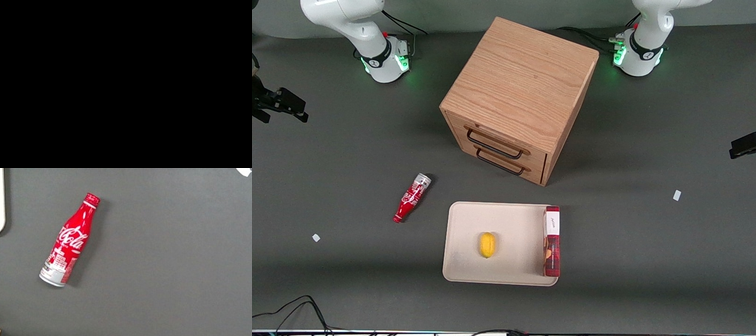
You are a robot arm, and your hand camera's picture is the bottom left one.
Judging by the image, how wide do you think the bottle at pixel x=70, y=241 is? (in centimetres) ~5.2 centimetres.
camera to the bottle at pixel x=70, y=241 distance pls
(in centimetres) ~53.3 centimetres.
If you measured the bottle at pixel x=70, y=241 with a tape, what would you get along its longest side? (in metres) ~0.189 metres.
